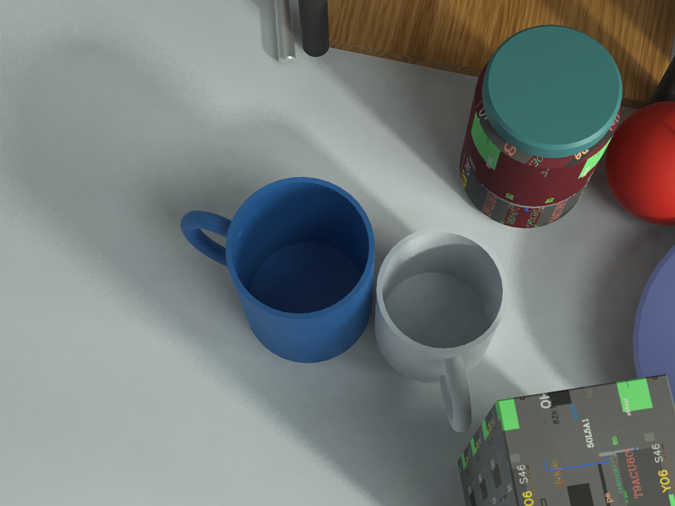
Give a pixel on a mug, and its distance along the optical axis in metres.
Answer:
(296, 265), 0.709 metres

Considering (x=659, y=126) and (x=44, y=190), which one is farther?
(x=44, y=190)

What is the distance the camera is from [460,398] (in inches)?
24.26

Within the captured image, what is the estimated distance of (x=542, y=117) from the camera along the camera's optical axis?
1.981 ft

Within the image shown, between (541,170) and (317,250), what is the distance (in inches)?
6.22

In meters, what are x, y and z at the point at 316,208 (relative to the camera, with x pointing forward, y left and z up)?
(0.652, 0.012, 0.025)

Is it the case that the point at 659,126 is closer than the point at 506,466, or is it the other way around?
the point at 506,466

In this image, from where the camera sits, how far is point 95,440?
26.86 inches

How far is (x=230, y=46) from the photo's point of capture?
759 millimetres

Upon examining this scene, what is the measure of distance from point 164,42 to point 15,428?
0.871 feet

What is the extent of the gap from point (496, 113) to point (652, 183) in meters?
0.118

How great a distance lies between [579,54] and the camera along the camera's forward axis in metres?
0.614

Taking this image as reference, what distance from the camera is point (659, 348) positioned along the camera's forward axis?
2.211 ft

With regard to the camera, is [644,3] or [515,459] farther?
[644,3]

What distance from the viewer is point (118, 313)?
2.315 feet

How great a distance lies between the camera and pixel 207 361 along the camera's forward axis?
69.6cm

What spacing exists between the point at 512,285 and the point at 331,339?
12.8 cm

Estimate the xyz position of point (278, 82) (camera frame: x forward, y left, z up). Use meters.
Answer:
(0.750, 0.038, 0.111)
